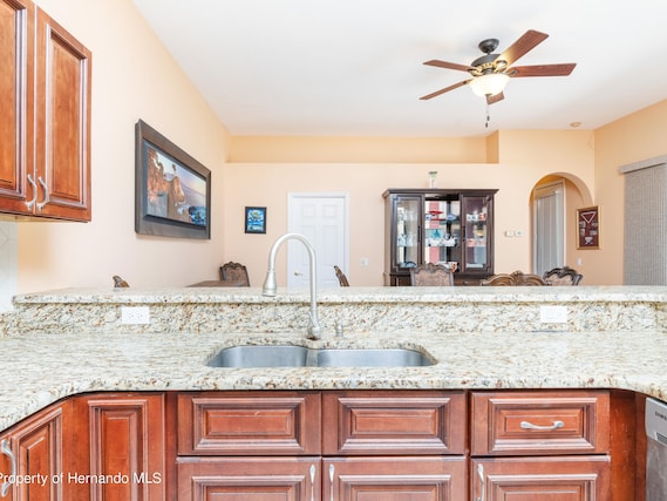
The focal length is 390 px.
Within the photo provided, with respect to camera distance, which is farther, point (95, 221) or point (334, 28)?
point (334, 28)

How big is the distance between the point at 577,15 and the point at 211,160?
3.47 meters

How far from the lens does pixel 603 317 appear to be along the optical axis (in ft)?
5.32

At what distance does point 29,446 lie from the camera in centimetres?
86

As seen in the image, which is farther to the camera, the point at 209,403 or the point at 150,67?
the point at 150,67

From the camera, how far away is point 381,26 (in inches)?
108

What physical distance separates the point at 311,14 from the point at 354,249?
3016 millimetres

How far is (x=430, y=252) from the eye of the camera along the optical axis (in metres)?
4.80

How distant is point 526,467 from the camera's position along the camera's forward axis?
1.06 meters

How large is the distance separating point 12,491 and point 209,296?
83 centimetres

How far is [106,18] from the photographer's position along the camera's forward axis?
2.10 metres

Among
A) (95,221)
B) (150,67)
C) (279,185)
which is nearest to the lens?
(95,221)

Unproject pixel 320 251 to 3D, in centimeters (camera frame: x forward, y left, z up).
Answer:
(515, 18, -2)

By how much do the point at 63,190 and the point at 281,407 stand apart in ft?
3.22

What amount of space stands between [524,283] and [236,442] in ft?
8.42

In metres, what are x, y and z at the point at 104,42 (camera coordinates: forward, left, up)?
(2.09, 1.26, 1.14)

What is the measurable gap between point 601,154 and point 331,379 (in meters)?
5.51

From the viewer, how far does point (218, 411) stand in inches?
40.0

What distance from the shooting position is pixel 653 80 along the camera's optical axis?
3.67 metres

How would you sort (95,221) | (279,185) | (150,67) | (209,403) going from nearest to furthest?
(209,403)
(95,221)
(150,67)
(279,185)

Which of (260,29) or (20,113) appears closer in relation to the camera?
(20,113)

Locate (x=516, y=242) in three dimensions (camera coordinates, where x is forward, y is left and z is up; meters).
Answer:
(5.10, -2.37, 0.11)

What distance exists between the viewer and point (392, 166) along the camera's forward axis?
5091 mm
